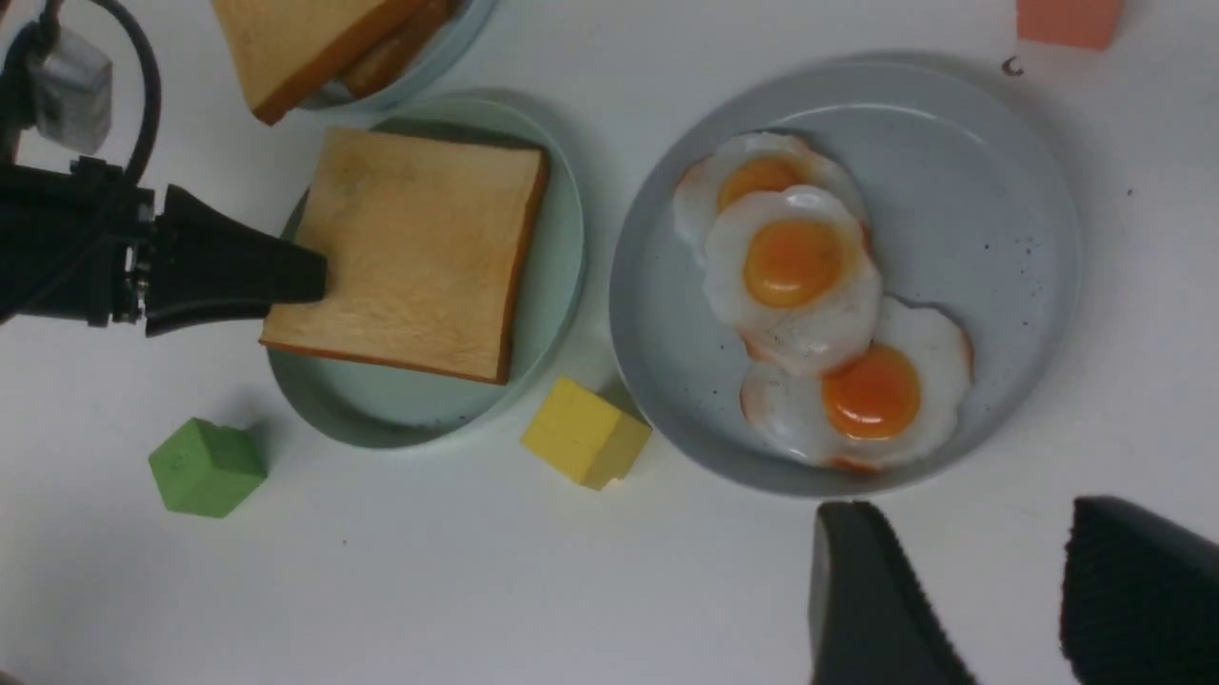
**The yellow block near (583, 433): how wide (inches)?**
1.8 inches

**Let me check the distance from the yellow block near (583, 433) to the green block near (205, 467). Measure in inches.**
8.1 inches

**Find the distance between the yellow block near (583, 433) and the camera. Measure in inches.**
13.8 inches

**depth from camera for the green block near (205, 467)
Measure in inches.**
16.7 inches

